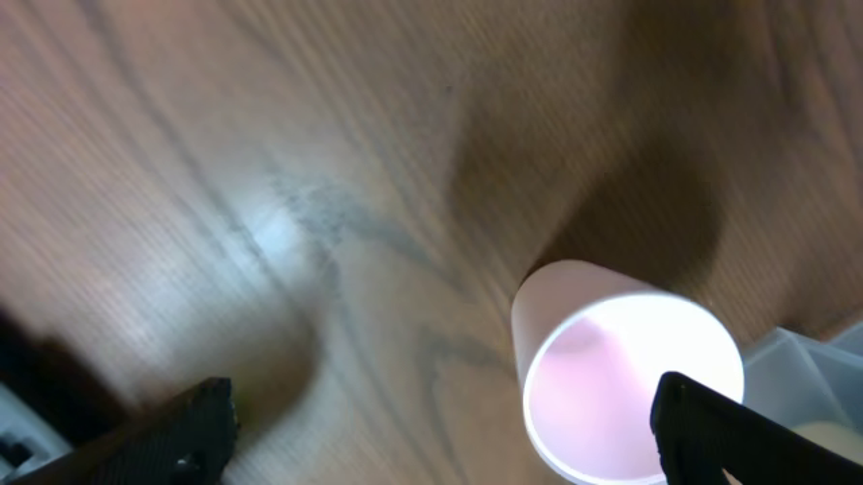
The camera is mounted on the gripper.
1. Along the approach axis only, how far from the fingertips to the pink cup?
4.4 inches
2. Would you say the pink cup is left or right of the gripper?
Right
